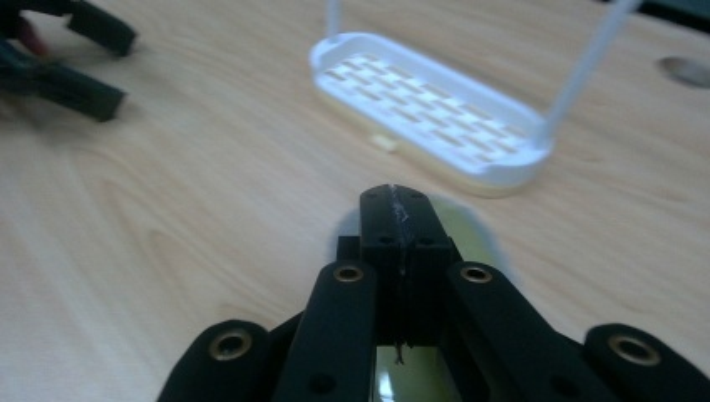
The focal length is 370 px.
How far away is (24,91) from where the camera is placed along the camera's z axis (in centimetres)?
19.8

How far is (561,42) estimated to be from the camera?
1.083ft

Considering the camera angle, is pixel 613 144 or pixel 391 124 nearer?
pixel 391 124

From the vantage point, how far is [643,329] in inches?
6.58

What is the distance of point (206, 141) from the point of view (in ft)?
0.751

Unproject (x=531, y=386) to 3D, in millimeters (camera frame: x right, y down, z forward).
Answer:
(24, 26, 50)

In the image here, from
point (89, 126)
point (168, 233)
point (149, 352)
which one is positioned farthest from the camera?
point (89, 126)

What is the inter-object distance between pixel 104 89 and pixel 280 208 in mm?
133

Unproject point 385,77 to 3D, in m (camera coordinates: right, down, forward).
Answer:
(0.023, -0.088, 0.260)

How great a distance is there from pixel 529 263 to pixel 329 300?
0.151 meters

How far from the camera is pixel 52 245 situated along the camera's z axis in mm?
177

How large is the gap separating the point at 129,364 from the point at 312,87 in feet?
0.661

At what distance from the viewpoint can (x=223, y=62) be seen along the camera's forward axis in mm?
284

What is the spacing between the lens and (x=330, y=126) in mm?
242

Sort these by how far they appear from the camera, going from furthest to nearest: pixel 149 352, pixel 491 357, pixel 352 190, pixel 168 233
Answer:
pixel 352 190 → pixel 168 233 → pixel 149 352 → pixel 491 357

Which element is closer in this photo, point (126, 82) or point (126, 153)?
point (126, 153)

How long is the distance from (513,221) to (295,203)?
12.1cm

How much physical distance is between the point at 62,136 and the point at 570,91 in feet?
0.948

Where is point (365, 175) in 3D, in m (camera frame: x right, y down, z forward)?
(0.007, -0.015, 0.216)

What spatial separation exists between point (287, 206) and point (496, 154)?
12.6 centimetres

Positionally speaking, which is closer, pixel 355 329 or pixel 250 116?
pixel 355 329

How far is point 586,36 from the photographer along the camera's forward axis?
0.342 meters

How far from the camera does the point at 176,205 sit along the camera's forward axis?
0.644 ft
